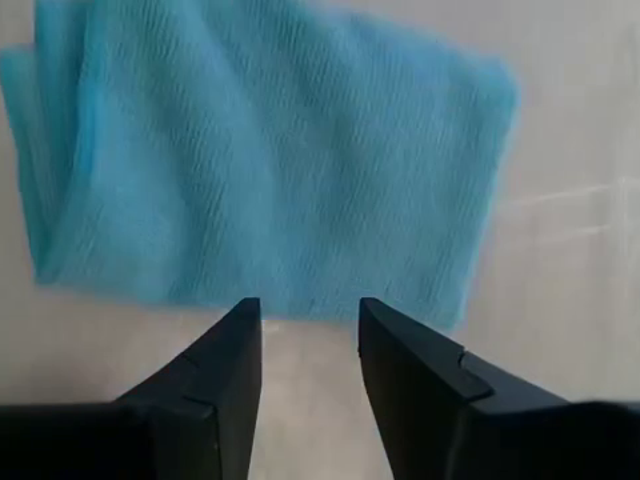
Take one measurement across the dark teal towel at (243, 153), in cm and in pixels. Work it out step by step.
True size ≈ 16.6 cm
Edge pixels: (13, 131), (493, 178)
Apparent size = √((493 − 13)² + (178 − 131)²) = 482 px
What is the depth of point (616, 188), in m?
0.183
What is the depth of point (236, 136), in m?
0.135
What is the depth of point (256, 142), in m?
0.137
